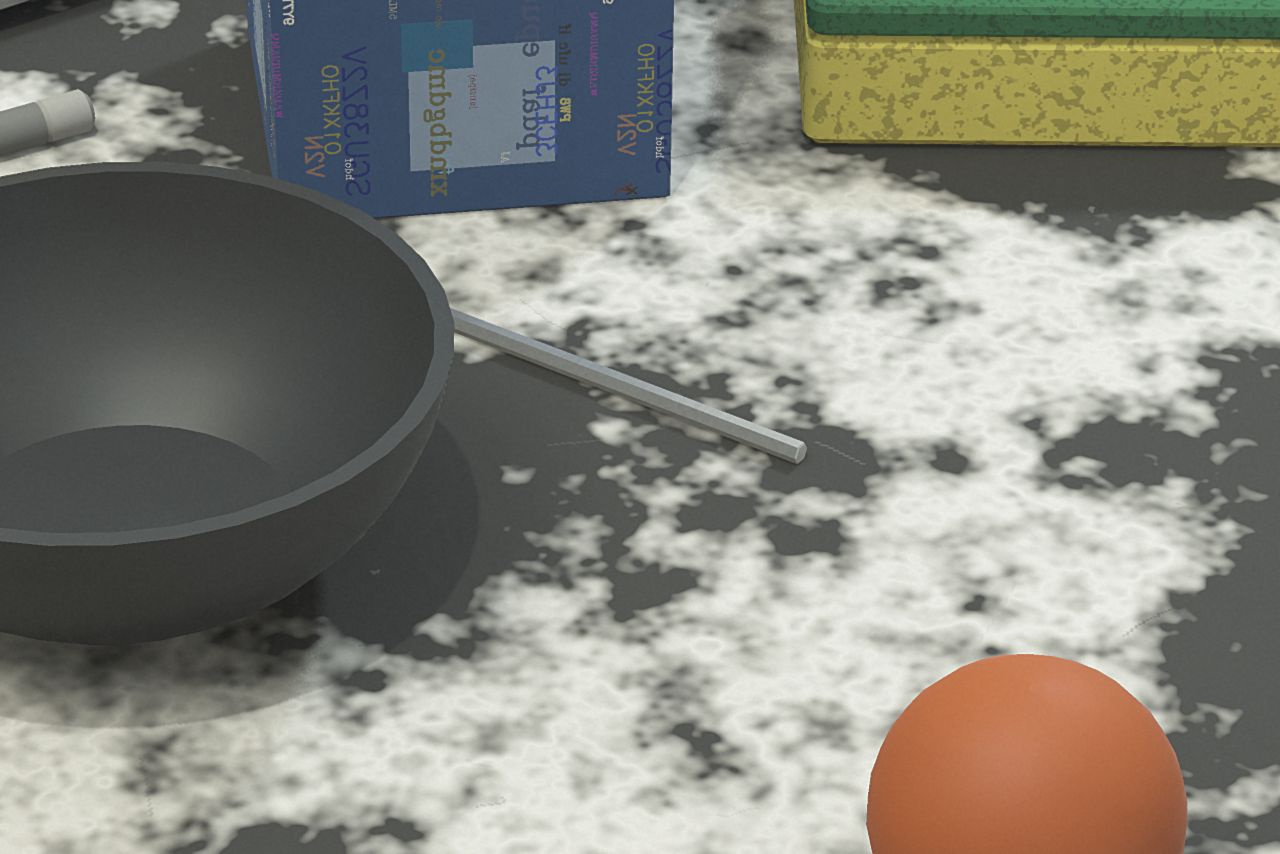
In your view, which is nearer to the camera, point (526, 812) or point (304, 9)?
point (526, 812)

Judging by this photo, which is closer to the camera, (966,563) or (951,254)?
(966,563)

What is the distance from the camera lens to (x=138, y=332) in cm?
65.7

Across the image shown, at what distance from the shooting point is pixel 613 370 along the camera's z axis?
0.67 metres

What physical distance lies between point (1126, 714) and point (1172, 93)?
0.21 metres

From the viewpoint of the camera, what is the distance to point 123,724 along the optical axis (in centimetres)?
59.9

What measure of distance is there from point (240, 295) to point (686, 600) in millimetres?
90

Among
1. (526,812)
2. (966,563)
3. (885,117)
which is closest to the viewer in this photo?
(526,812)

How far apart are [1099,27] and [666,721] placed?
7.15 inches

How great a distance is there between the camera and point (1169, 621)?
0.62m

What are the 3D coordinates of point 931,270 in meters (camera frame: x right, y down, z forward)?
(0.050, -0.027, 0.702)

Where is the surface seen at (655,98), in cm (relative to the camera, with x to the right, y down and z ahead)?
(0.3, -5.6, 70.8)

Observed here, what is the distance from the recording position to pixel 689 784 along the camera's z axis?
589 millimetres

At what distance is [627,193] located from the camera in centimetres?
71.8

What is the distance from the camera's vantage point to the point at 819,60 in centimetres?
72.4

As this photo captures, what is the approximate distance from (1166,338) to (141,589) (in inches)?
7.64

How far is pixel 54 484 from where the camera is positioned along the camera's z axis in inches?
25.22

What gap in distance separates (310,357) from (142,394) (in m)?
0.03

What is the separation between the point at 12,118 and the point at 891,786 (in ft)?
0.83

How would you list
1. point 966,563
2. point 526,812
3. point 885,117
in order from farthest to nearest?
point 885,117 → point 966,563 → point 526,812

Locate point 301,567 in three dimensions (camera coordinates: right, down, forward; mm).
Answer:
(-49, 20, 593)

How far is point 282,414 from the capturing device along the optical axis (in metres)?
0.65
